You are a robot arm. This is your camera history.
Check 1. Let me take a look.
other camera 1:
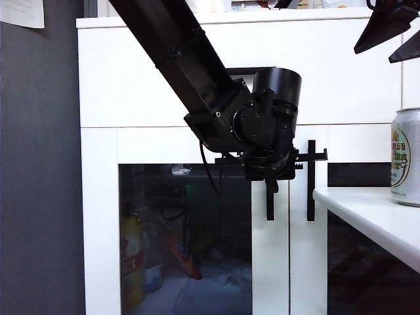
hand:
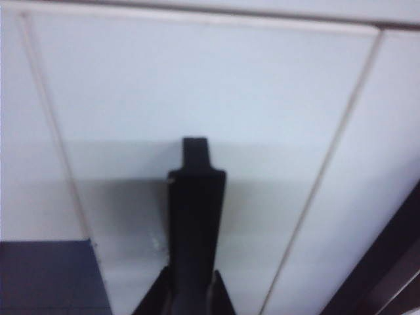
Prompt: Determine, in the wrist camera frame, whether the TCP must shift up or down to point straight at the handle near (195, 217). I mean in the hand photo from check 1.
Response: Up.

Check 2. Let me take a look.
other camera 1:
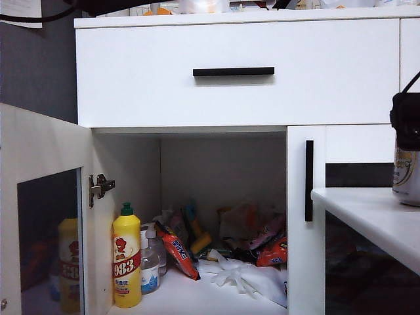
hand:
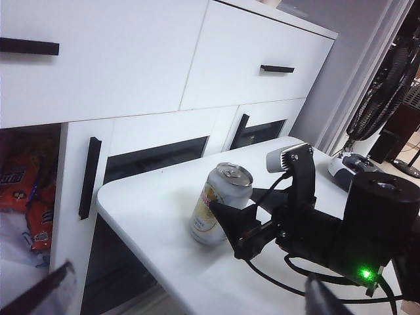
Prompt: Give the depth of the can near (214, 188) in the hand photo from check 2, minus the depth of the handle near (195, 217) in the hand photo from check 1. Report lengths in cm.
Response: 30.8 cm.

